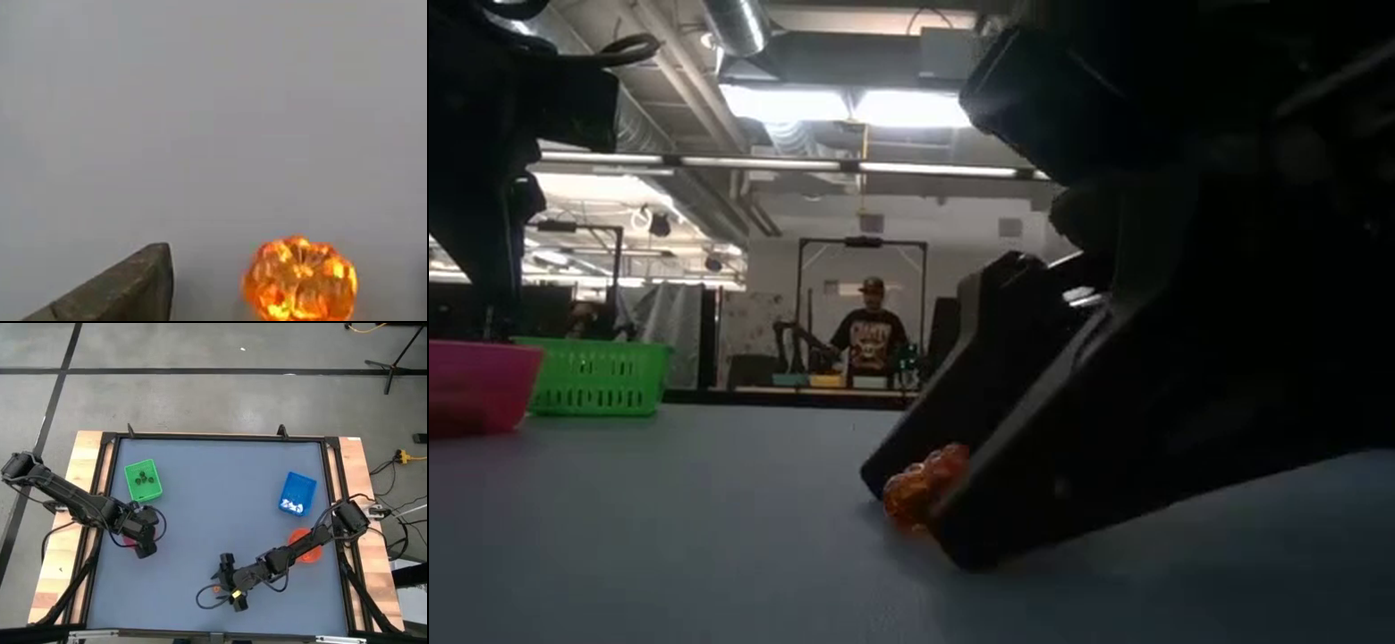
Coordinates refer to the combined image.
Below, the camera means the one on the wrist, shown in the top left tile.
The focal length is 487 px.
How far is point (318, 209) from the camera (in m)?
0.123
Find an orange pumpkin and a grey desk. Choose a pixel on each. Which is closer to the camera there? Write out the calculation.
Orange pumpkin: pixel (300, 282), depth: about 10.0 cm
Grey desk: pixel (382, 69), depth: about 14.7 cm
Comparison: 10.0 < 14.7
Closer: orange pumpkin
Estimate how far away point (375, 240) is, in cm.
11.8
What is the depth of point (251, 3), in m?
0.165
